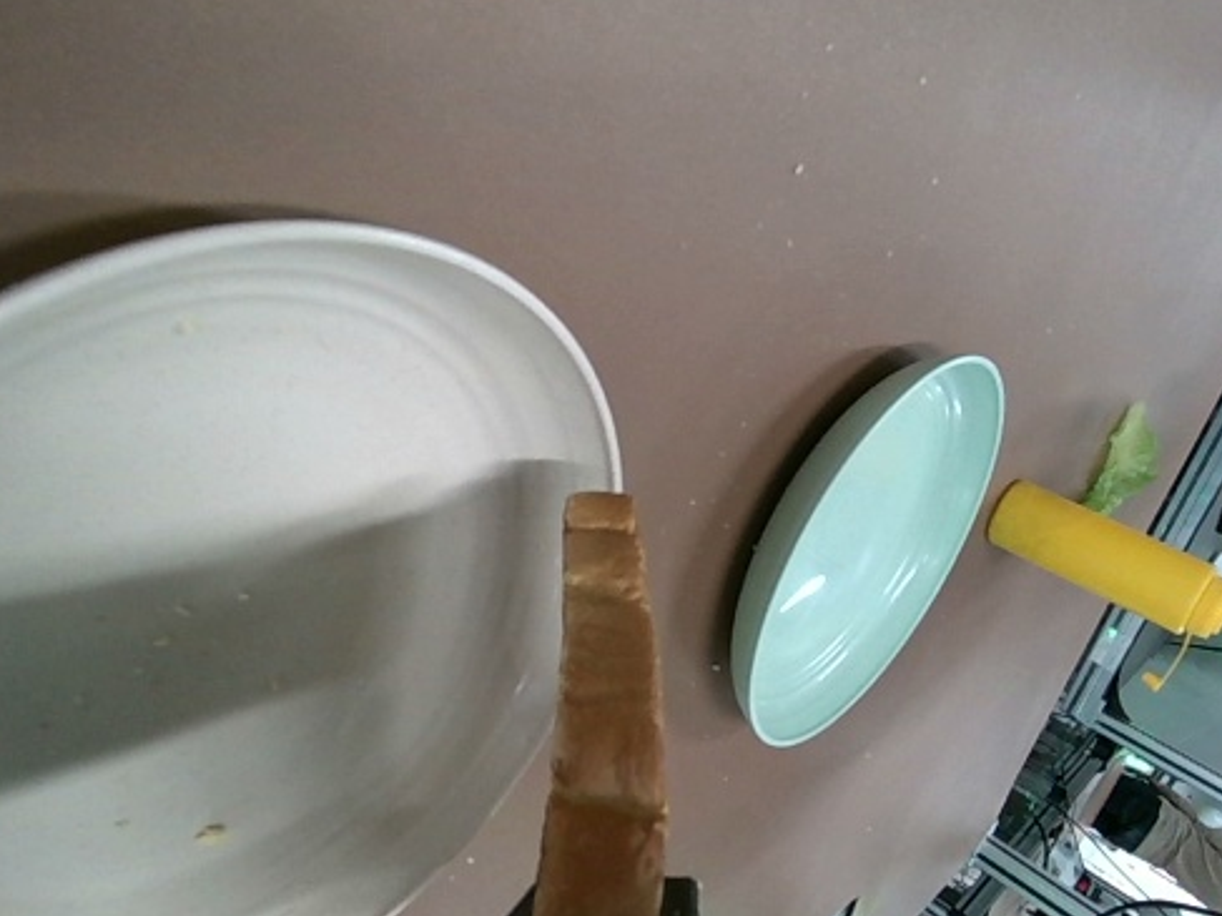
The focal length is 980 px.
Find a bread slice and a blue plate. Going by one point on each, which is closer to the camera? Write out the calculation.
Bread slice: at (600, 867), depth ≈ 12.6 cm
Blue plate: at (869, 528), depth ≈ 48.1 cm
Compare the depths: 12.6 < 48.1
Closer to the camera: bread slice
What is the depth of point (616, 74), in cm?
23.0
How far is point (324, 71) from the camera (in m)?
0.178
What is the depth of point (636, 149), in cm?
24.7
